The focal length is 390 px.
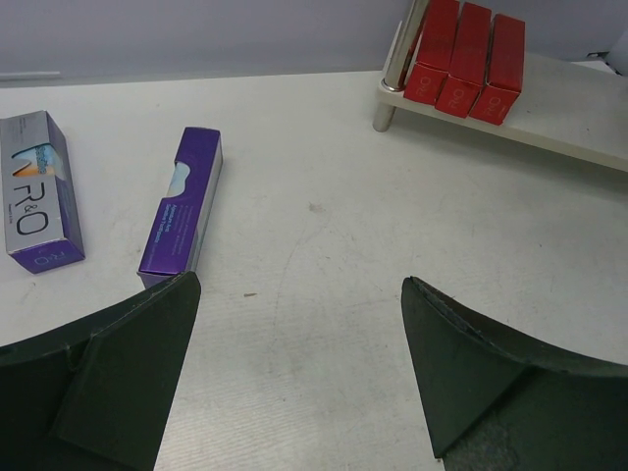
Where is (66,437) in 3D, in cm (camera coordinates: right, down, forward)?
(-4.6, 3.7, 7.2)

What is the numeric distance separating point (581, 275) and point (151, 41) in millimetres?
629

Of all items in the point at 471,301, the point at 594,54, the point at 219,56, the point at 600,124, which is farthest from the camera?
the point at 594,54

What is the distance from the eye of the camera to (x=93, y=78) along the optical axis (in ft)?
1.80

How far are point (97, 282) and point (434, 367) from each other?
0.35 meters

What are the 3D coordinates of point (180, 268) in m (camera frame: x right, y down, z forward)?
(-0.113, 0.024, 0.331)

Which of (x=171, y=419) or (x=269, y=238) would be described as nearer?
(x=171, y=419)

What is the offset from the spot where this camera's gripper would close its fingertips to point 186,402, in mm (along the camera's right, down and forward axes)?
(-98, 117, 167)

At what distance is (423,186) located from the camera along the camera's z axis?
481mm

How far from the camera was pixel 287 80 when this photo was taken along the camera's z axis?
57.1cm

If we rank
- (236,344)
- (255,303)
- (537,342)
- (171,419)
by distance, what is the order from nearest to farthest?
(537,342) → (171,419) → (236,344) → (255,303)

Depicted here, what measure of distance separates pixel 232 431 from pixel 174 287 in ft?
0.75

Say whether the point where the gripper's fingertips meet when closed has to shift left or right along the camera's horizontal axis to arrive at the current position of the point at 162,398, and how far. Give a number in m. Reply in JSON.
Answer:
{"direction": "left", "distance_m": 0.040}

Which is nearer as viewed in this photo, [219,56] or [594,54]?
[219,56]

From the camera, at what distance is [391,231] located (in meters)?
0.44

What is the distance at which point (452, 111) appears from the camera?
0.46 metres

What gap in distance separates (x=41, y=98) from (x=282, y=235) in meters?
0.38

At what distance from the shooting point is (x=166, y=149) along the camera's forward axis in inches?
18.51

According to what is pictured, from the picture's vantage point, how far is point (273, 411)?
0.32 m

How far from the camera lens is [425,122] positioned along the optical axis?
1.811ft

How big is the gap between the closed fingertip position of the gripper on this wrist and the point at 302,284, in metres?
0.24

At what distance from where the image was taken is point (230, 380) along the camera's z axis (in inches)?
12.97

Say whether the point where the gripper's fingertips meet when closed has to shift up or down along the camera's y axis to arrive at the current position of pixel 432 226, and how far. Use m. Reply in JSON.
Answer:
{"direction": "up", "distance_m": 0.033}

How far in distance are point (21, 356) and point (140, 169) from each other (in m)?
0.42

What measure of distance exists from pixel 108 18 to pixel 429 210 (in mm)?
485

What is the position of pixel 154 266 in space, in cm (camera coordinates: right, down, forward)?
(-13.4, 2.3, 32.8)
